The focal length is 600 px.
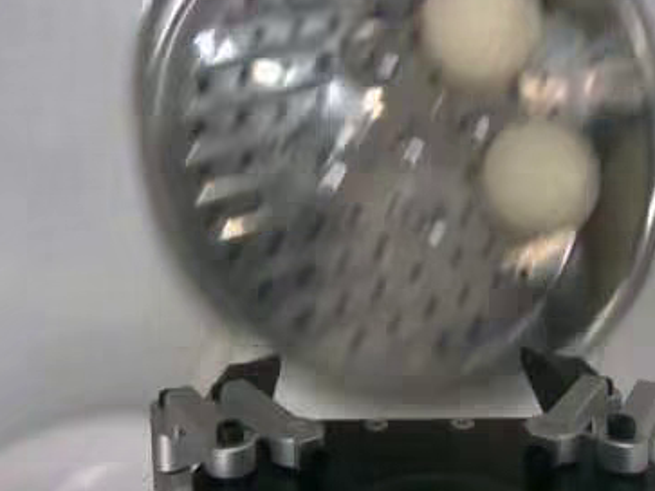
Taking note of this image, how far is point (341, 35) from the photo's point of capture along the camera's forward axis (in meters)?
0.359

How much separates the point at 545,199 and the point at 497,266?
0.054 meters

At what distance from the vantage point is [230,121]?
0.338 meters

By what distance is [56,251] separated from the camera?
1.476 ft

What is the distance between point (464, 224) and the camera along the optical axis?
14.67 inches

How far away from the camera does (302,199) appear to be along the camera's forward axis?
0.347 meters

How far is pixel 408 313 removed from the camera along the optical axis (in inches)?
14.23

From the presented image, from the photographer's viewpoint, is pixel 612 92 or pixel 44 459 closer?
pixel 612 92

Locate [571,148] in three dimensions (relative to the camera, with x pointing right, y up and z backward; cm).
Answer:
(15.0, 6.0, -35.4)

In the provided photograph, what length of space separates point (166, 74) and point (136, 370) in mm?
235

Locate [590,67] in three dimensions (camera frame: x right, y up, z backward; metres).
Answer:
(0.169, 0.114, -0.364)

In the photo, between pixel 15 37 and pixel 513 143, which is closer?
pixel 513 143

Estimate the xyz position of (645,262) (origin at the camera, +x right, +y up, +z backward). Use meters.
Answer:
(0.179, -0.010, -0.321)

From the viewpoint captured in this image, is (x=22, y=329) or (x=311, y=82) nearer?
(x=311, y=82)

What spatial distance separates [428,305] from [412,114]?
0.119 meters

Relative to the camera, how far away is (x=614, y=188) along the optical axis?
0.351 meters

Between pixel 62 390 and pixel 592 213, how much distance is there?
0.387 metres

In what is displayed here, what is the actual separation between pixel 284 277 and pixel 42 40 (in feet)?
0.922

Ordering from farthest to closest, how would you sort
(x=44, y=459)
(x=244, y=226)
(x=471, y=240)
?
(x=44, y=459), (x=471, y=240), (x=244, y=226)

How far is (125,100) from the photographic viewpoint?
0.471 meters

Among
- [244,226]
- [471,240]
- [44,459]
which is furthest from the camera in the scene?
[44,459]

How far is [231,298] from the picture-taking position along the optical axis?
1.096 feet
